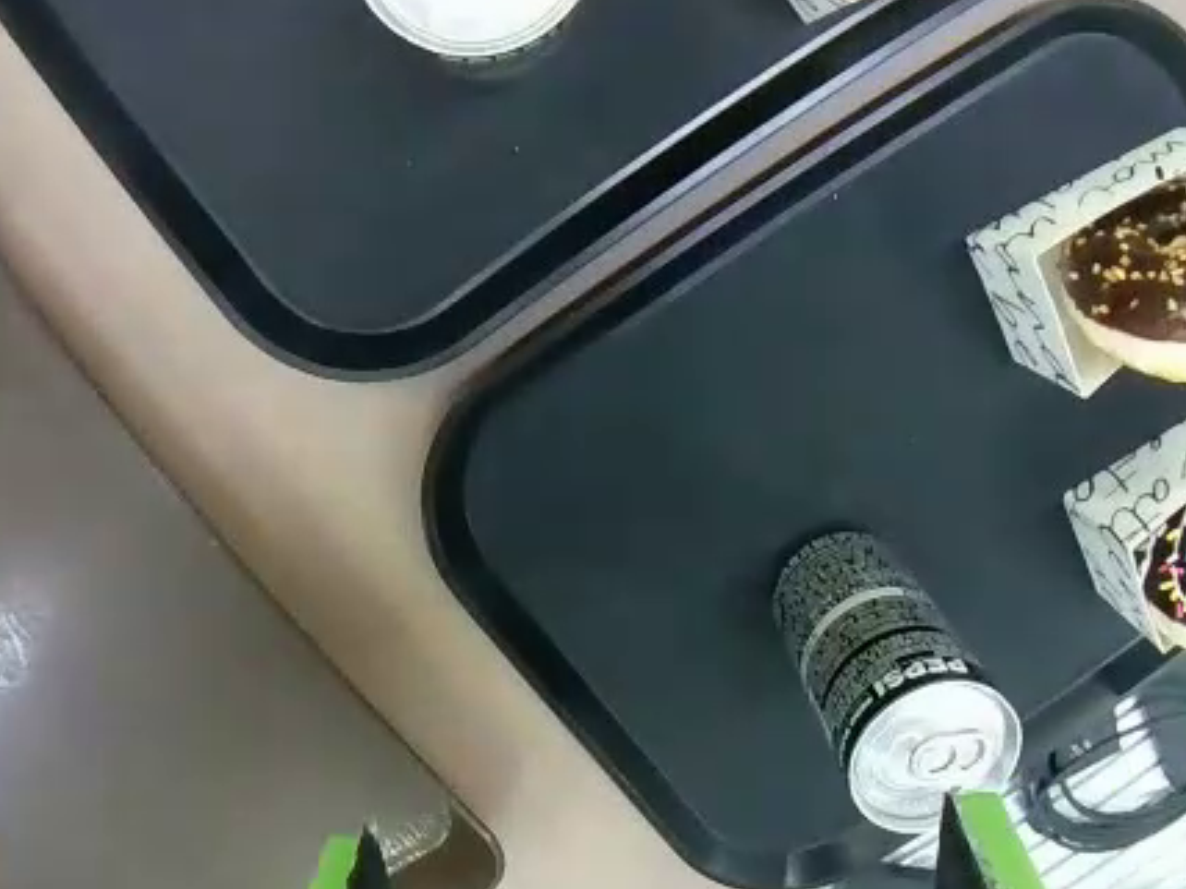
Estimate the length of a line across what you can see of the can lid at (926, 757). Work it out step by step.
Physical size ~ 5.2 cm
Opposite edges: (853, 801), (1010, 707)
Size in pixels = sqrt((1010 - 853)**2 + (801 - 707)**2) = 183 px
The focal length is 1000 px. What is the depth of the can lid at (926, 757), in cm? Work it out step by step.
Distance = focal length * physical size / size in pixels = 1000 * 5.2 / 183 = 28.4 cm
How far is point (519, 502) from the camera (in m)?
0.353
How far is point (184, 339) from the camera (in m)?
0.321
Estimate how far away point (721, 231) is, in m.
0.319
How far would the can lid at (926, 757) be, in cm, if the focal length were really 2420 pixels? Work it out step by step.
Distance = focal length * physical size / size in pixels = 2420 * 5.2 / 183 = 68.8 cm
